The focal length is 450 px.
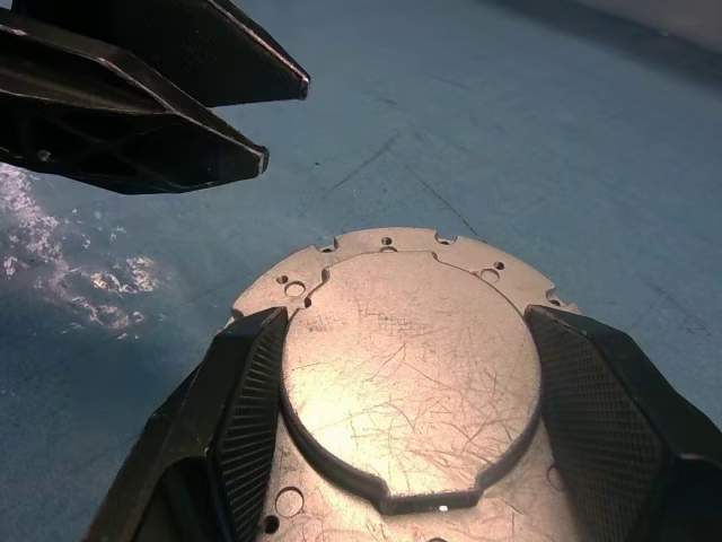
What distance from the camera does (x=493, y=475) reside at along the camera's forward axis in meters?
0.083

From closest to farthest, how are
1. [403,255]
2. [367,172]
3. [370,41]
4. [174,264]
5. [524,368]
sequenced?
1. [524,368]
2. [403,255]
3. [174,264]
4. [367,172]
5. [370,41]

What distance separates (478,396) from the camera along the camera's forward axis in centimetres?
9.0

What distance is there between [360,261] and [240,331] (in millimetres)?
39

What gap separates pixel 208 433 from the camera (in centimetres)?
6.3

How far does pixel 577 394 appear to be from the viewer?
0.271 feet

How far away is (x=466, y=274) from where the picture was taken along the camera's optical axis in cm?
11.3

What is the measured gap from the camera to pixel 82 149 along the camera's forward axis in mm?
81

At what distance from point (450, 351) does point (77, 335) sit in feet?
0.408

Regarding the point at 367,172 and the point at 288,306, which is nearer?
the point at 288,306

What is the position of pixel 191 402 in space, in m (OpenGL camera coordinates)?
(-0.026, -0.020, -0.069)

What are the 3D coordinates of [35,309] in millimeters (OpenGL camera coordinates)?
(-112, -13, -152)

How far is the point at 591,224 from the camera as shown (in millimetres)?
216

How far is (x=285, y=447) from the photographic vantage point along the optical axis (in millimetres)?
88

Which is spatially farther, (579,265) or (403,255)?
(579,265)

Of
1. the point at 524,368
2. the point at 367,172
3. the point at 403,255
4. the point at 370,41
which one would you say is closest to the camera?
the point at 524,368

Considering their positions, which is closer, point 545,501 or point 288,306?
point 545,501

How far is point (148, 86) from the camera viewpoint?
7.7 cm

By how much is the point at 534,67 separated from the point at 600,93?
54 millimetres

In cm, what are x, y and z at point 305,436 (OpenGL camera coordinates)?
(-1.0, -3.1, -8.5)

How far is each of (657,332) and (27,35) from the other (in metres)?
0.209

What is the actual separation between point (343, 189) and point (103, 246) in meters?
0.106

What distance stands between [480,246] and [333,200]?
9.8 centimetres
